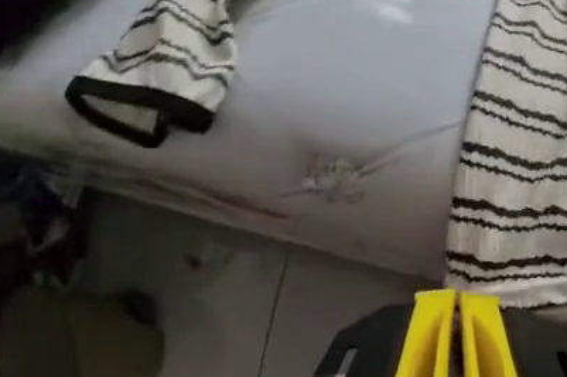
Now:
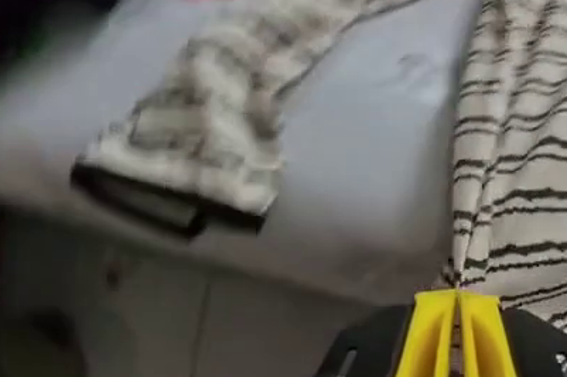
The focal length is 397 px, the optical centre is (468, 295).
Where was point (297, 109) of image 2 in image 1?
[259, 20]
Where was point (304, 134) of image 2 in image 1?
[262, 37]
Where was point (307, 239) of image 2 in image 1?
[261, 139]
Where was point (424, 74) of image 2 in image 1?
out of view
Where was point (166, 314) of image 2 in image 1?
[241, 296]
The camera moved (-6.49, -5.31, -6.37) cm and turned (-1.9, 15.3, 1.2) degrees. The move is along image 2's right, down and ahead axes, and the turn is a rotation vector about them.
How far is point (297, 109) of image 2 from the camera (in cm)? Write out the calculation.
Same point in image 1: (259, 20)
Lens distortion: too large to triangulate
Depth ≈ 19.0 cm
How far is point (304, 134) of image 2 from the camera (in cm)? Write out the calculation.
Same point in image 1: (262, 37)
Lens distortion: too large to triangulate
Depth ≈ 19.2 cm
